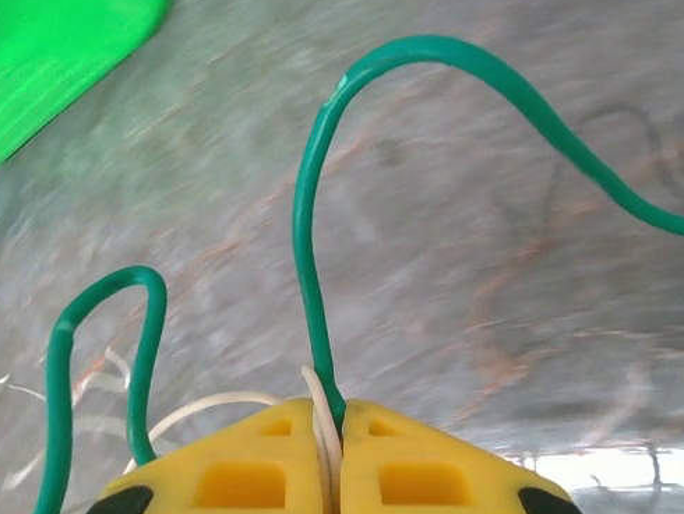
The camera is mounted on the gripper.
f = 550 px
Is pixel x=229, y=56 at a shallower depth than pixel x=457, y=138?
no
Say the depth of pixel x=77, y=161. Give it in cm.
Looks like 23.8 cm.
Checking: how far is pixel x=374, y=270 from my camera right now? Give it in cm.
Roughly 15.6 cm from the viewpoint.
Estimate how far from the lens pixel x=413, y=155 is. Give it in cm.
That's 14.3 cm.
